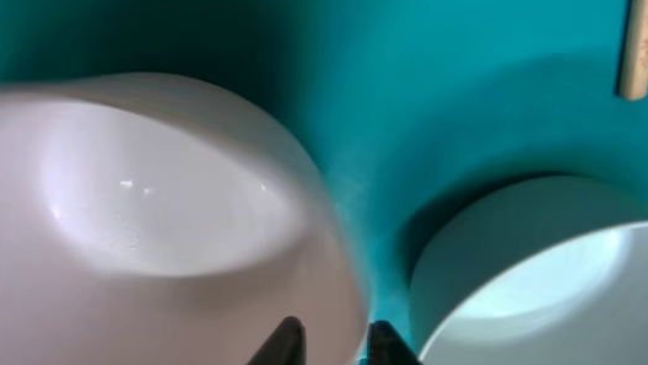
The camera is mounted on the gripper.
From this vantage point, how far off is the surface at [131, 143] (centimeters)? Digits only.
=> 12.2
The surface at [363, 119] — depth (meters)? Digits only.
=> 0.132
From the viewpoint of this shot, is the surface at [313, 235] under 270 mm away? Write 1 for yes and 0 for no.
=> 1
